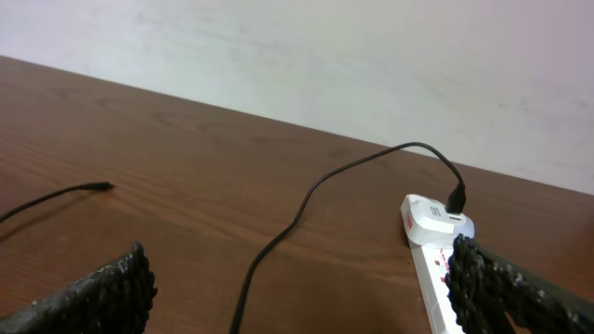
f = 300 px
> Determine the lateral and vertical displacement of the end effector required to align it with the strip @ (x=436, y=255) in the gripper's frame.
14.9 centimeters to the right; 14.7 centimeters down
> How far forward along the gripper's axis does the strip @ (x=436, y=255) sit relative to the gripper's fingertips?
~17.8 centimeters
